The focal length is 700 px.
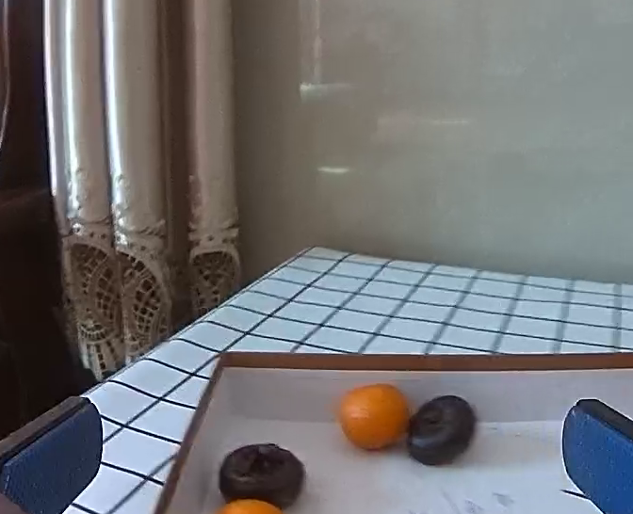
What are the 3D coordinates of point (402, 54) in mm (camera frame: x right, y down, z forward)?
(91, -216, 728)

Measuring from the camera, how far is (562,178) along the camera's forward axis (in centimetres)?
69.2

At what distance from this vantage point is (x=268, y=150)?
2.693 feet

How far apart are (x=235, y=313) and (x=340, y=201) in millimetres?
240

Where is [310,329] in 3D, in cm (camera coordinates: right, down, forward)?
(-0.5, 6.0, 58.2)

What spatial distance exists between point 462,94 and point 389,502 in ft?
1.580

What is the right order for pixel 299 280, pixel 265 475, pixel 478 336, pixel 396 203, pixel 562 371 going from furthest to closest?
1. pixel 396 203
2. pixel 299 280
3. pixel 478 336
4. pixel 562 371
5. pixel 265 475

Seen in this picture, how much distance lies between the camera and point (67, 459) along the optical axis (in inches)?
4.69

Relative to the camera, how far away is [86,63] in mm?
701

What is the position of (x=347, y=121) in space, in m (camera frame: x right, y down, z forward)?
(0.034, -0.150, 0.773)

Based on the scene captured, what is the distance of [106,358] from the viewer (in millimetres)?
789

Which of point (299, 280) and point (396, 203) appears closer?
point (299, 280)

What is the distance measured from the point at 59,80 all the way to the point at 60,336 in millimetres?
318

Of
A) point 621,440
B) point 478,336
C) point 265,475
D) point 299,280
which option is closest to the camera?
point 621,440

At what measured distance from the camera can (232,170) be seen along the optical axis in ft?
2.565

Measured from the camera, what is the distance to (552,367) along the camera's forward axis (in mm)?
416

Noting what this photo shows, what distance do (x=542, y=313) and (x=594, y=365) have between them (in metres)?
0.195

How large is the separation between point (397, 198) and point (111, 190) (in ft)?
1.021

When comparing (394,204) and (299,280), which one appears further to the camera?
(394,204)

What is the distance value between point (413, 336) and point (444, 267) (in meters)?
0.180

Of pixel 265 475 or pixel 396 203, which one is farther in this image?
pixel 396 203

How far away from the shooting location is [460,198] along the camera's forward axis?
741mm

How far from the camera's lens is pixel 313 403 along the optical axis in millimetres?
427
